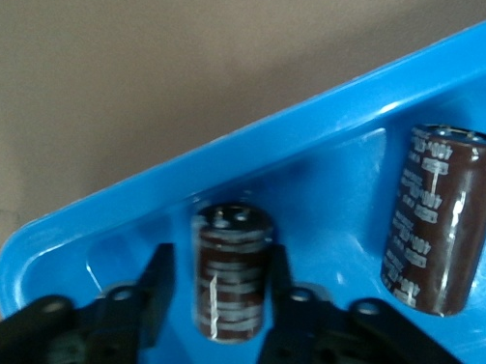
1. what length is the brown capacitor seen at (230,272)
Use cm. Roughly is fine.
5 centimeters
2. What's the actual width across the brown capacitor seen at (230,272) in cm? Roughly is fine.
3 centimeters
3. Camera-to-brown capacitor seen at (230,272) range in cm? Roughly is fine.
13 centimeters
